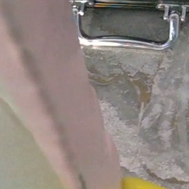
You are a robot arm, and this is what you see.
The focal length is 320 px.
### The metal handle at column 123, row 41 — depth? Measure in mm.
About 305 mm

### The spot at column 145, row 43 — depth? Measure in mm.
About 299 mm

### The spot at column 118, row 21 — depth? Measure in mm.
About 320 mm

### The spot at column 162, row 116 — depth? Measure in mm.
About 288 mm

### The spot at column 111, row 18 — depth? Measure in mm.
About 323 mm

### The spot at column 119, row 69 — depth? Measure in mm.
About 309 mm

